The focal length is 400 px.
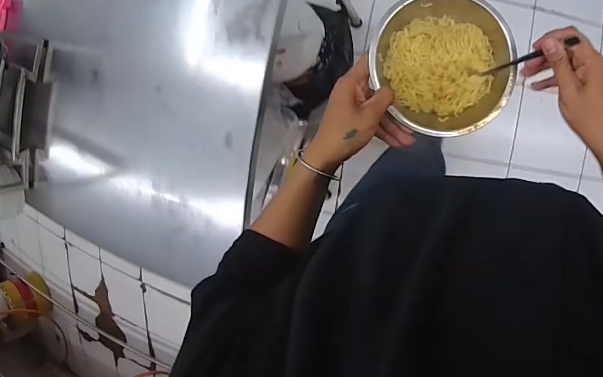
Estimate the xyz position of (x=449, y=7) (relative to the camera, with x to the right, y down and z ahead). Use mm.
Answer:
(188, -236, 449)

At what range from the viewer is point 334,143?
1.318 feet

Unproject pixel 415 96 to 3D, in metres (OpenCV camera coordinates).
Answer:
(0.139, -0.113, 0.458)

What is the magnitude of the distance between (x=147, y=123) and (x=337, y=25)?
0.747 metres

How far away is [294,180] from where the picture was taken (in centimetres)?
41.3

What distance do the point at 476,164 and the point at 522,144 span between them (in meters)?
0.228

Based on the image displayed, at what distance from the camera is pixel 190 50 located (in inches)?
24.16

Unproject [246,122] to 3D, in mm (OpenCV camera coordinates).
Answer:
(-87, -98, 606)

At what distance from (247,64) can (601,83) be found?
19.22 inches

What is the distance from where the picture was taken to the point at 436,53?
1.408 feet

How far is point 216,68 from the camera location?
23.71 inches

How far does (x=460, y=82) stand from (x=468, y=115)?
0.046 metres

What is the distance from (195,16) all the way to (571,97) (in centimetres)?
57.0

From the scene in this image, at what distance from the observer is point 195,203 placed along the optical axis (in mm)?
652

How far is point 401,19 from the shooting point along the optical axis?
449mm

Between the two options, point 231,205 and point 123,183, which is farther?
point 123,183

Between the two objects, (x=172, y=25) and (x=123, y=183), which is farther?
(x=123, y=183)

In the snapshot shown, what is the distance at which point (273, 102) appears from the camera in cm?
99.1

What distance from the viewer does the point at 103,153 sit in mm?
740

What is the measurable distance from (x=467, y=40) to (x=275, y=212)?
30.2 centimetres
